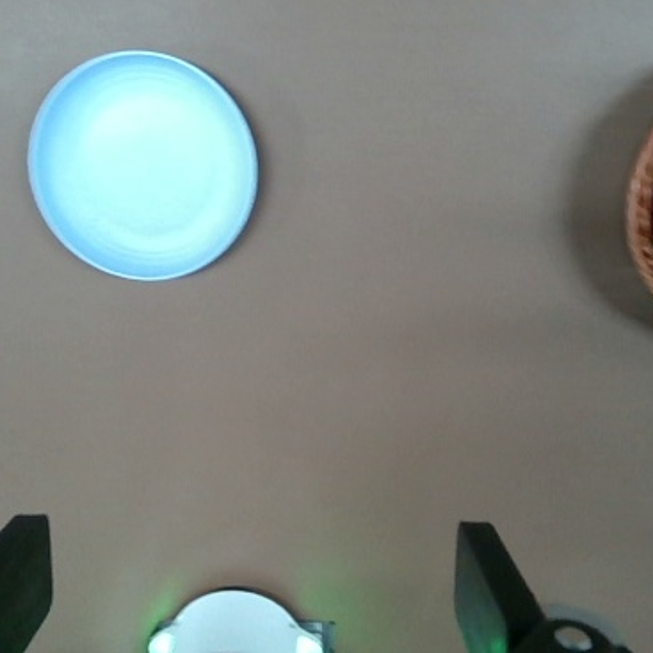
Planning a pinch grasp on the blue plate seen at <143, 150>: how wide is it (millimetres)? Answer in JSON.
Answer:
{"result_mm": 201}
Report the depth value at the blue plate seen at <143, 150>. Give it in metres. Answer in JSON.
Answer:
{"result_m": 0.617}
